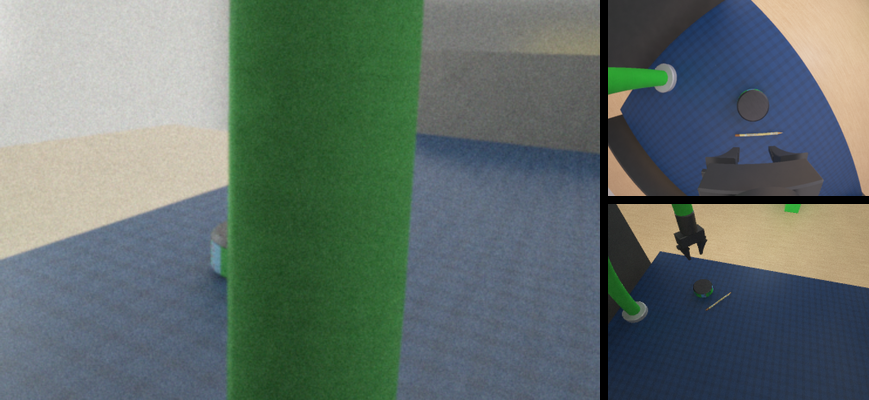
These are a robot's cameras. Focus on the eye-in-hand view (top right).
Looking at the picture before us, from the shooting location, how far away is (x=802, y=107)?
1.181 ft

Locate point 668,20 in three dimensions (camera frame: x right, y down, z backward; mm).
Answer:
(-267, -285, -384)

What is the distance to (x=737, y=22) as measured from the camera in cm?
34.2

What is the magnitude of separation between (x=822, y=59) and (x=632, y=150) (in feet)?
5.056

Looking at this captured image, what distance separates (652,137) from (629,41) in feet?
1.166

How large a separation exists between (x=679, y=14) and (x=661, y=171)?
0.695 m

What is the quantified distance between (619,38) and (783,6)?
1.304m

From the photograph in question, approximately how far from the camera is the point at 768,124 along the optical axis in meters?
0.373

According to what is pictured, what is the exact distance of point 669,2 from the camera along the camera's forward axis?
12.18 inches

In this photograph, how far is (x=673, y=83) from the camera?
0.366 m

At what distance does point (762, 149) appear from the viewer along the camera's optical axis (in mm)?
384

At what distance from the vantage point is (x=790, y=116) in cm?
36.6

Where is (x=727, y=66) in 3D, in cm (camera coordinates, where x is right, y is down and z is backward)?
(-3.2, -8.6, -36.0)

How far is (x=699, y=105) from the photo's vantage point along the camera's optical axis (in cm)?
38.0

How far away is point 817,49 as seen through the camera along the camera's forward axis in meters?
1.033

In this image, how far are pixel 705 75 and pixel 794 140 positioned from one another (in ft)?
1.096

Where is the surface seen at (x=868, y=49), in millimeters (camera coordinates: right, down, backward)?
(1598, -585, -959)
